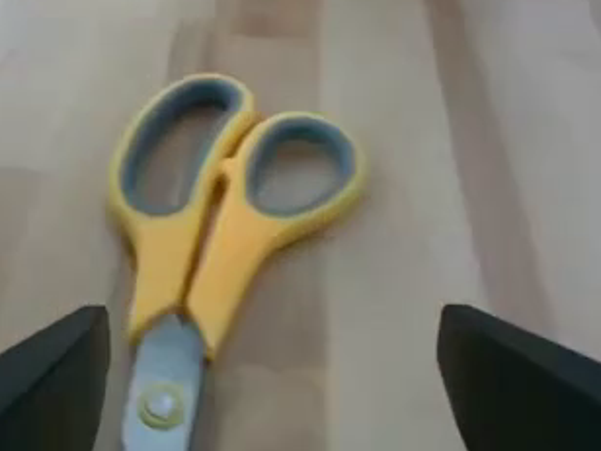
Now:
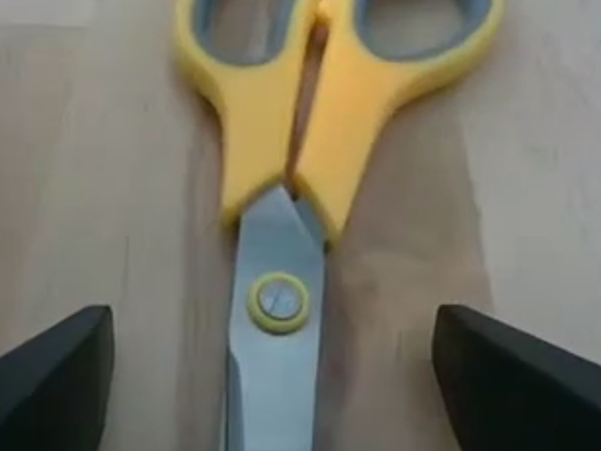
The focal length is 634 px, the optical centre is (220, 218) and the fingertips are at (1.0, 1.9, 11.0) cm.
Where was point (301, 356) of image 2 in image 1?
[173, 447]
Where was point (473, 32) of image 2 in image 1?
[336, 193]
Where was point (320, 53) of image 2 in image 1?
[219, 204]
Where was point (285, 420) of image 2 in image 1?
out of view
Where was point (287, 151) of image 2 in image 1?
[182, 285]
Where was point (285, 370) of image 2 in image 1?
out of view
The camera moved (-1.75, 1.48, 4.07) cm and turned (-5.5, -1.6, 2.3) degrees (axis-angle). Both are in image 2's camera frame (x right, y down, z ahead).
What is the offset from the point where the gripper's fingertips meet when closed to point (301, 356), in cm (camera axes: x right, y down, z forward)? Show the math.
In image 1: (173, 447)
Lens distortion: small
With the camera's turn undone = (173, 447) rotated by (5.5, 1.6, -2.3) degrees = (200, 381)
Parallax in x = 200 - 301 = -101 px
Pixels from centre = 200 - 220 = -20 px
Depth = (focal length * move right - pixels from centre * move ahead) / parallax = (634 * (-1.75) - (-20) * 4.07) / (-101) = (-1109.5 - (-81.4)) / (-101) = -1028.1 / (-101) = 10.2 cm
Right of the camera = (x - centre x) * depth / focal length = (301 - 220) * 10.2 / 634 = 1.3 cm
Down from the camera = (y - centre y) * depth / focal length = (356 - 218) * 10.2 / 634 = 2.2 cm
From the fingertips = (right, down, depth) - fingertips = (1.3, 2.2, 10.2) - (1.0, 1.9, 11.0) = (0.3, 0.3, -0.8) cm
Would closing now pinch that exact spot? yes
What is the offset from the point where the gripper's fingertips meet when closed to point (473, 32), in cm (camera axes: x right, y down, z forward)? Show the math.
In image 1: (336, 193)
Lens distortion: small
With the camera's turn undone = (336, 193) rotated by (5.5, 1.6, -2.3) degrees = (353, 126)
Parallax in x = 353 - 473 = -120 px
Pixels from centre = 353 - 220 = 133 px
Depth = (focal length * move right - pixels from centre * move ahead) / parallax = (634 * (-1.75) - 133 * 4.07) / (-120) = (-1109.5 - 541.31) / (-120) = -1650.81 / (-120) = 13.8 cm
Right of the camera = (x - centre x) * depth / focal length = (473 - 220) * 13.8 / 634 = 5.5 cm
Down from the camera = (y - centre y) * depth / focal length = (32 - 218) * 13.8 / 634 = -4.0 cm
From the fingertips = (right, down, depth) - fingertips = (5.5, -4.0, 13.8) - (1.0, 1.9, 11.0) = (4.5, -5.9, 2.8) cm
Would closing now pinch that exact spot? no
